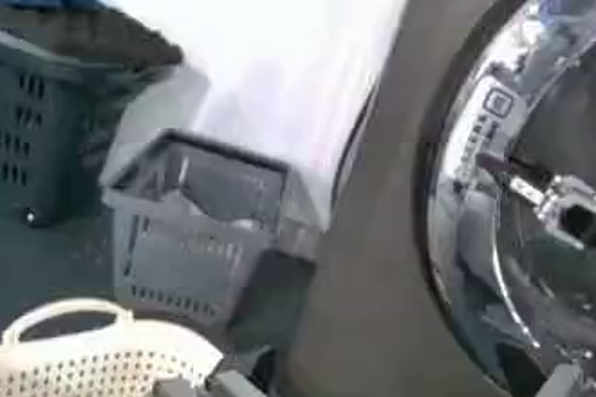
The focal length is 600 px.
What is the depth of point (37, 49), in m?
0.93
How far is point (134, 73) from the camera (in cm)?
107.3
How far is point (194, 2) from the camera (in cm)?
118.9
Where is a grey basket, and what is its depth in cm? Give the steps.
Pixel: (188, 262)
Edge pixels: (110, 206), (265, 251)
Apparent span = √((265 − 110)² + (251 − 206)²) = 161 px
Actual span ≈ 24.1 cm
Distance from the camera = focal length × actual span ÷ apparent span = 600 × 24.1 ÷ 161 = 89.8 cm
